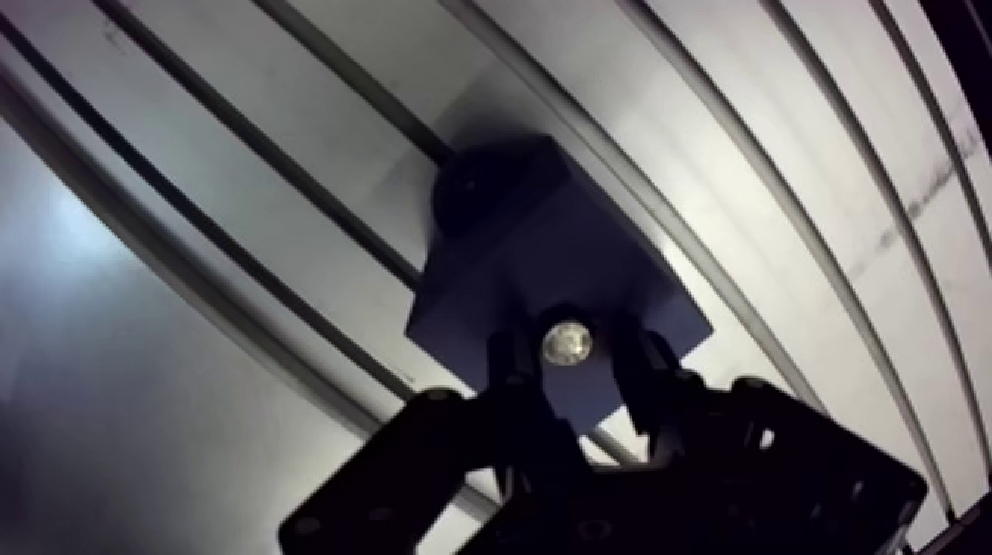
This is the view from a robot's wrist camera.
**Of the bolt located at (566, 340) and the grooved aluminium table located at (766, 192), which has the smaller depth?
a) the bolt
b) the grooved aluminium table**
a

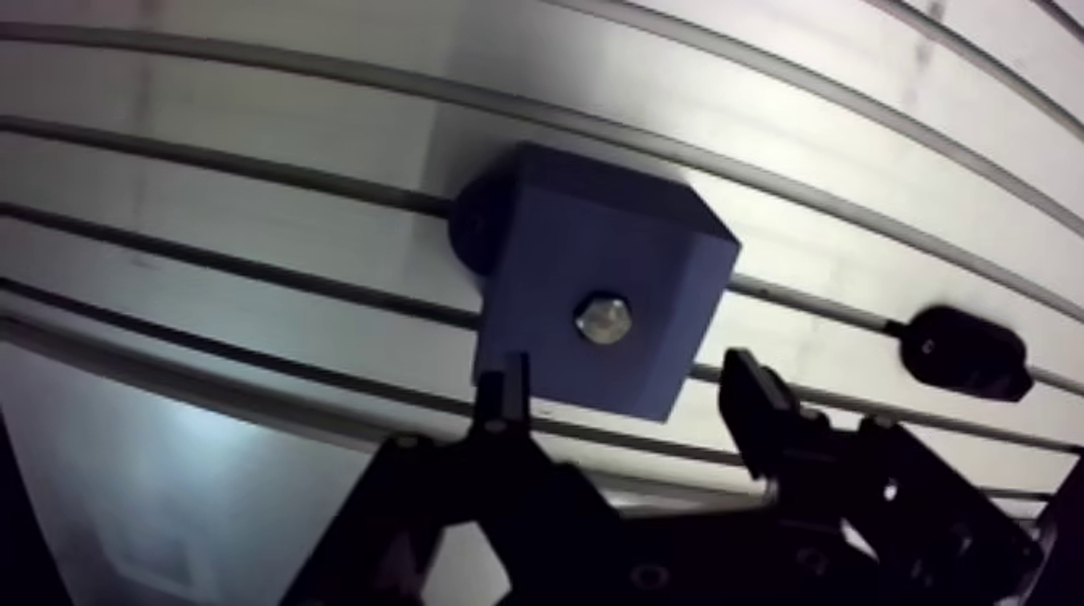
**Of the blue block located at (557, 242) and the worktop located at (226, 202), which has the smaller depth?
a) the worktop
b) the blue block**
b

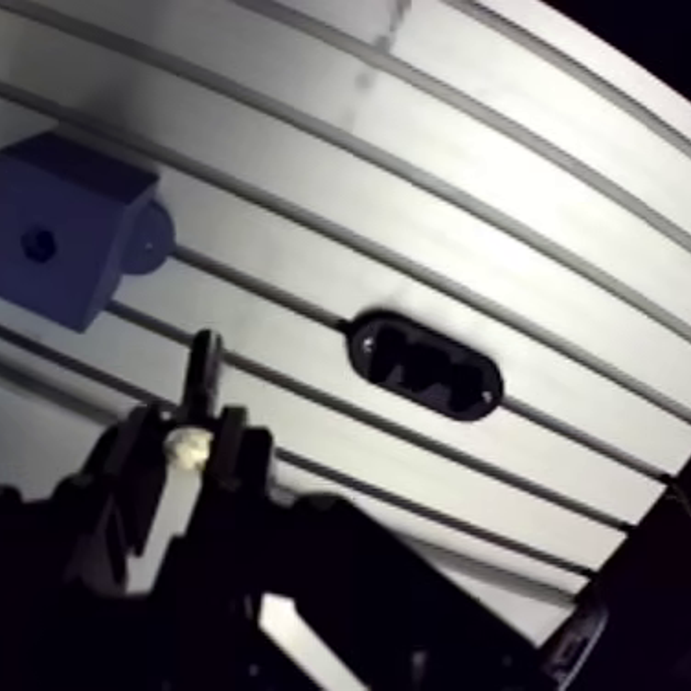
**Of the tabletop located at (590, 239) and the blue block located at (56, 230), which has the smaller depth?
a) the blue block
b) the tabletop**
a

